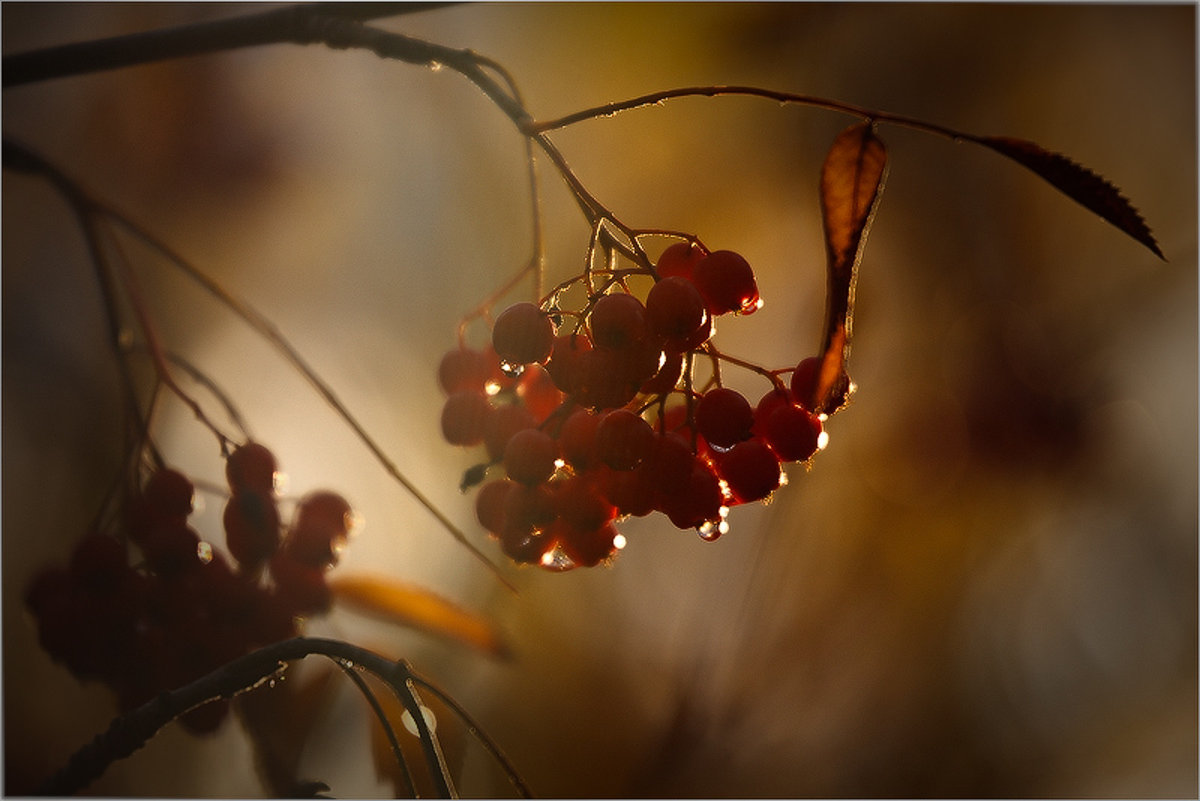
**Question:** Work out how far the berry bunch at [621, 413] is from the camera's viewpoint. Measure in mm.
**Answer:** 142 mm

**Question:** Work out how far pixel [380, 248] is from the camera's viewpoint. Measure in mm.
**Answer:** 248 mm

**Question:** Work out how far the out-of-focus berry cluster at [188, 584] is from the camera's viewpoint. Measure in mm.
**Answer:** 187 mm

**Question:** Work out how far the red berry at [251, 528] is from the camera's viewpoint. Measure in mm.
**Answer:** 182 mm

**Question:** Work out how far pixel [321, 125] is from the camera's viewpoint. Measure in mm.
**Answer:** 249 mm

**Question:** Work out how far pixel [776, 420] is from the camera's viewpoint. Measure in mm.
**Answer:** 149 mm

